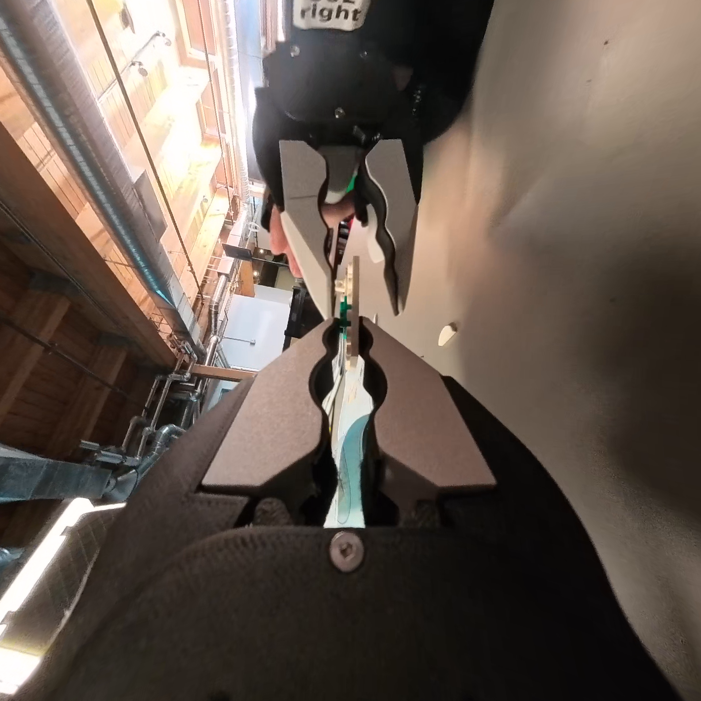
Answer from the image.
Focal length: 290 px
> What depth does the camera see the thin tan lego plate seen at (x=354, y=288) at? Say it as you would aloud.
Thirteen centimetres
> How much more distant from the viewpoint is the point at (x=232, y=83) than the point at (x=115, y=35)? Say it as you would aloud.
Two hundred five centimetres
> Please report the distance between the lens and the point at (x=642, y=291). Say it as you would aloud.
Eight centimetres
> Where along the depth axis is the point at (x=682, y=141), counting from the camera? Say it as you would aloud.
Eight centimetres
